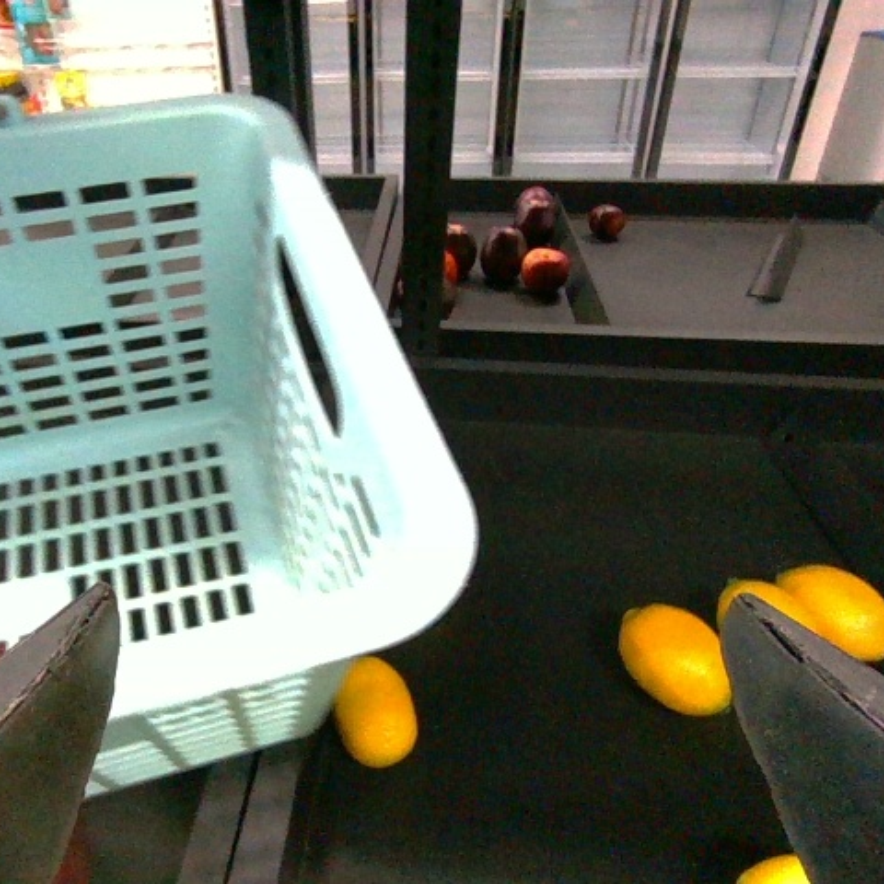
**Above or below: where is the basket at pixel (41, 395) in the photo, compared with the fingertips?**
The basket at pixel (41, 395) appears above the fingertips in the photo.

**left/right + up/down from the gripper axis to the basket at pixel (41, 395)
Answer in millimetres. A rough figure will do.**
Go 187mm to the left and 108mm down.

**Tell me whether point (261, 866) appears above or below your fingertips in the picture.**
Point (261, 866) appears below the fingertips in the picture.

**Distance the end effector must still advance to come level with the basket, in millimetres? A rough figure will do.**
Around 294mm to go.

